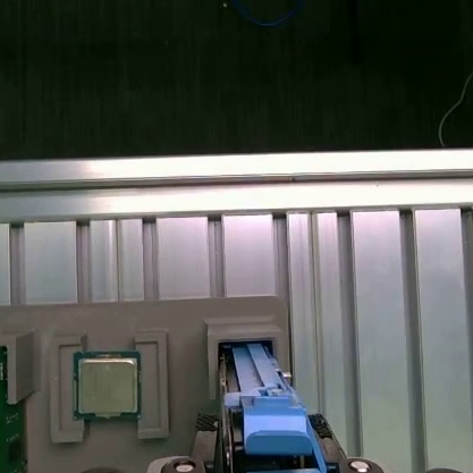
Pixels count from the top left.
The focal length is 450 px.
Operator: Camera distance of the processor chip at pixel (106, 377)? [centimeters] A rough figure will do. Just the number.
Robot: 24
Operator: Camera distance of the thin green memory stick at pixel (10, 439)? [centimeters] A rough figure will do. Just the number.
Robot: 24
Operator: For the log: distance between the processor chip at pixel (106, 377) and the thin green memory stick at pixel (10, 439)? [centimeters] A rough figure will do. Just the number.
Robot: 6
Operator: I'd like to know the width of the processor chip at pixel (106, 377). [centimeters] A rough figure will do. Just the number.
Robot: 3
